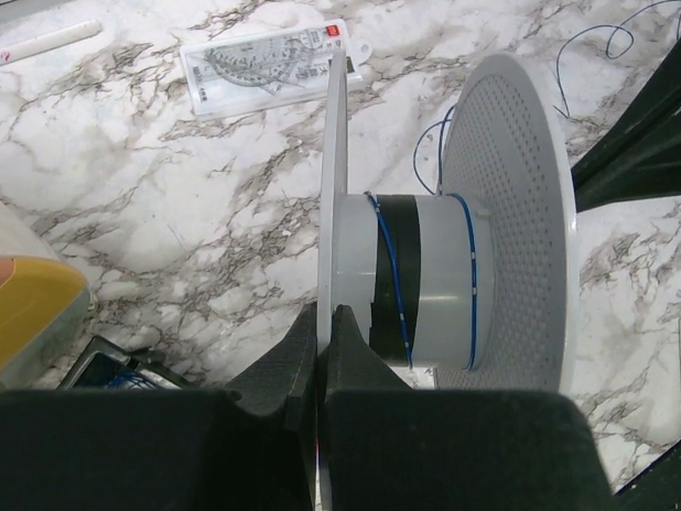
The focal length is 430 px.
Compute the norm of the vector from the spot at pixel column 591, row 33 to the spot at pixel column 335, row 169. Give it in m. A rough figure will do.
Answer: Roughly 0.55 m.
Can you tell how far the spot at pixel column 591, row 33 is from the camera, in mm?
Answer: 516 mm, roughly.
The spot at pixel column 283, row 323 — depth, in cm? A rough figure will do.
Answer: 41 cm, roughly.
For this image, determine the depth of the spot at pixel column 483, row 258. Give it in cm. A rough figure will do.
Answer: 16 cm, roughly.
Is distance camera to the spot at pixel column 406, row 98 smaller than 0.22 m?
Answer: no
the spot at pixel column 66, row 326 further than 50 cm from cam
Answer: no
